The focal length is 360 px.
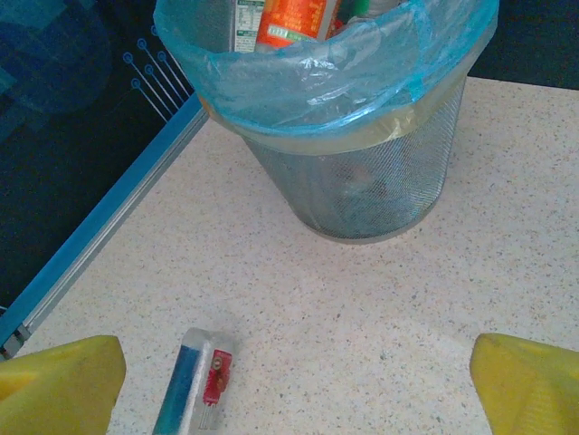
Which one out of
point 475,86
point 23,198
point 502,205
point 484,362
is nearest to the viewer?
point 484,362

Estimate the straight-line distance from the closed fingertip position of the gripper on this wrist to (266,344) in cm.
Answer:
33.5

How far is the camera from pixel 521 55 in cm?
45.9

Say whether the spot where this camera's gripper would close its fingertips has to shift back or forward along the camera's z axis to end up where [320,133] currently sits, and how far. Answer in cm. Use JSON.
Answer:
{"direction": "forward", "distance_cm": 15.8}

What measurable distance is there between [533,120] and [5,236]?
77.8 centimetres

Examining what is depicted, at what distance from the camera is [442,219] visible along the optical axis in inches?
16.65

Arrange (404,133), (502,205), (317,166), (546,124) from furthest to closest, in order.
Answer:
1. (546,124)
2. (502,205)
3. (317,166)
4. (404,133)

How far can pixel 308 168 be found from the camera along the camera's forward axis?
0.309 m

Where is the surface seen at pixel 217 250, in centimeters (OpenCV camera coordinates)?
(-10.3, 4.1, 49.8)

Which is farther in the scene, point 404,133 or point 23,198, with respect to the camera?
point 23,198

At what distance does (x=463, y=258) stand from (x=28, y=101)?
62.4 cm

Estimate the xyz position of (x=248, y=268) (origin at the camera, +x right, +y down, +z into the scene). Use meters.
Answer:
(-0.056, 0.063, 0.468)

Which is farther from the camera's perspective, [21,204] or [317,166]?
[21,204]

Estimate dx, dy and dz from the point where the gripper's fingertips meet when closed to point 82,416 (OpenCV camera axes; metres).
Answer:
(-0.047, 0.008, -0.016)

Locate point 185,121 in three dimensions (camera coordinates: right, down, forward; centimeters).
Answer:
(-20.6, -19.5, 69.4)

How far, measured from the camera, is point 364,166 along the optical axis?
0.300 meters

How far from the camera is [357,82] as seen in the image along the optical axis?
21.0 centimetres

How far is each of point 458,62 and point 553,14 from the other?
28.7 centimetres

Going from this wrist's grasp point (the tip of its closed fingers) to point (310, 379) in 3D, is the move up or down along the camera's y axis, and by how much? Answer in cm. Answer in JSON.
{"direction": "down", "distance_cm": 13.3}

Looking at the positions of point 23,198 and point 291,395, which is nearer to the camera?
point 291,395

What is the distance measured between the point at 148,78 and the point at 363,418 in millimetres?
639

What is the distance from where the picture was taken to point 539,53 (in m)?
0.447

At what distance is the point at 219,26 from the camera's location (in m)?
0.347

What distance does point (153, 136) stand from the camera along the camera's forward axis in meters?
0.695

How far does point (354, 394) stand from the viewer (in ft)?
1.167

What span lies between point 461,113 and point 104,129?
0.576 metres

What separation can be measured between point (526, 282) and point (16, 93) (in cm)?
68.8
